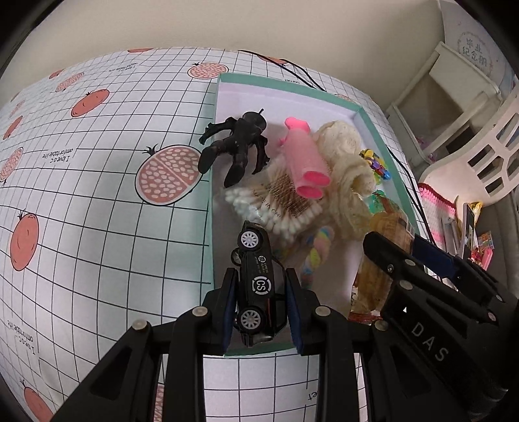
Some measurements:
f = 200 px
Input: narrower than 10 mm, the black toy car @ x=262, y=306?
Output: No
